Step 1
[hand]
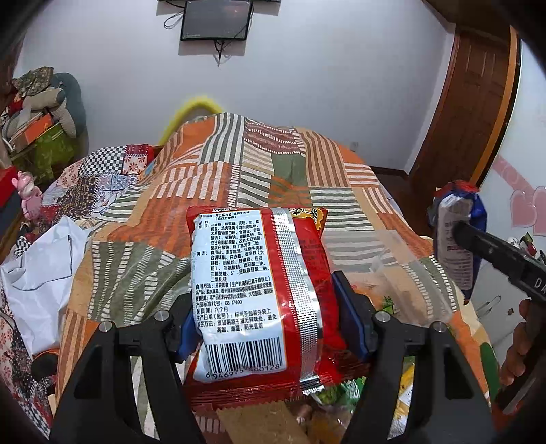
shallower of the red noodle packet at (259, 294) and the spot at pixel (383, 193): The red noodle packet at (259, 294).
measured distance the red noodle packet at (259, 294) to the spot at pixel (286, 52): 147.1 centimetres.
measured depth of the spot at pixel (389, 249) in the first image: 36.0 centimetres.
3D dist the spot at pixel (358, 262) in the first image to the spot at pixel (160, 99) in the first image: 141.7 centimetres.
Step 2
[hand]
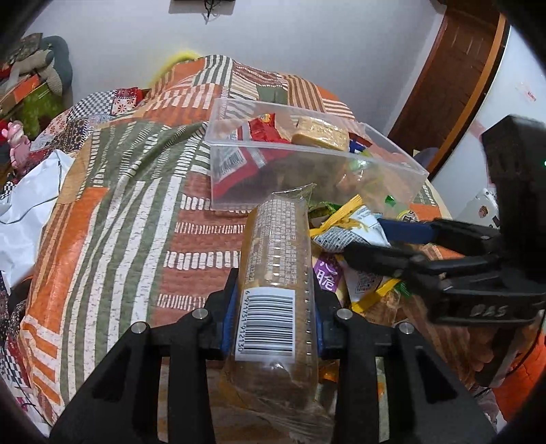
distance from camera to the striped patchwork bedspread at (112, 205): 17.6 centimetres.
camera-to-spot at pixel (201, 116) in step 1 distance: 121.9 centimetres.
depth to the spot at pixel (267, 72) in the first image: 111.9 centimetres.
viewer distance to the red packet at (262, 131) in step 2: 21.5 centimetres.
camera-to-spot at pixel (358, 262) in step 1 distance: 33.2 centimetres.
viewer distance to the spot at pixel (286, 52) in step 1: 103.4 centimetres.
